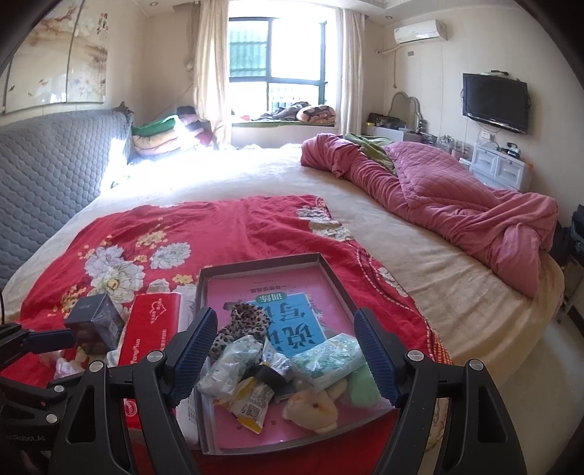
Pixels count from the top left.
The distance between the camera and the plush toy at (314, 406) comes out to 183 mm.
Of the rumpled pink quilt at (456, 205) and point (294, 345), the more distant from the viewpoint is the rumpled pink quilt at (456, 205).
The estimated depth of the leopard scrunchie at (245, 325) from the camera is 285 mm.
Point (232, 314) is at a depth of 303 mm.
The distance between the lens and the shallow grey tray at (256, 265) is 405 mm.
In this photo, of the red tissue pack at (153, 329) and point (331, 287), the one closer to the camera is the red tissue pack at (153, 329).
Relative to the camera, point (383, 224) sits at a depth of 616 mm.
